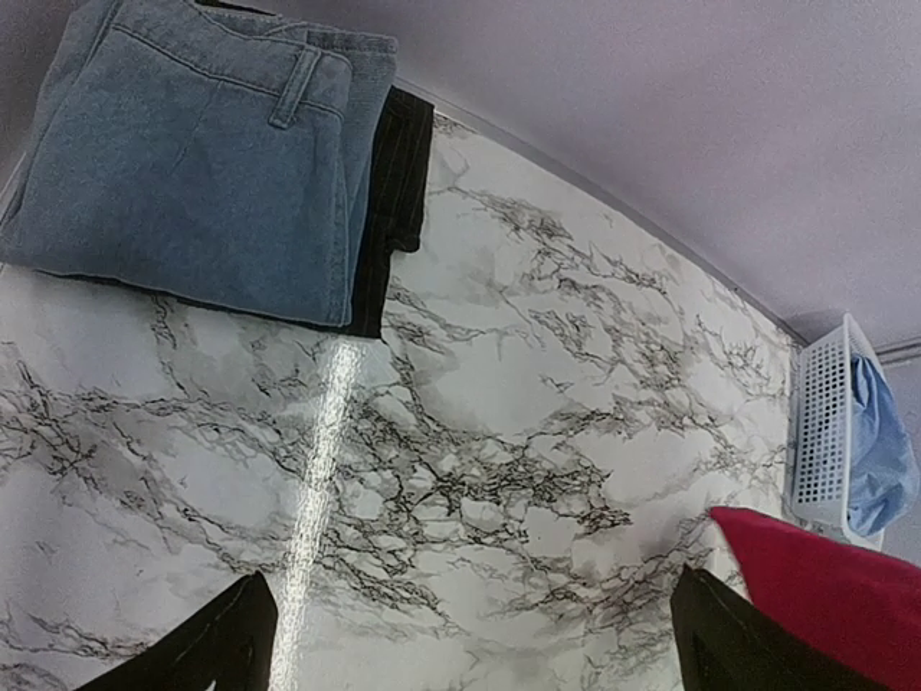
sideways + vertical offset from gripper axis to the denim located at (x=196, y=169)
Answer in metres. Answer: Left 0.159 metres, up 0.086 metres
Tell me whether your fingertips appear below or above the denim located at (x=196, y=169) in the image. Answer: Below
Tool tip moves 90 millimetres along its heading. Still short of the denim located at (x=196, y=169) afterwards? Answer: Yes
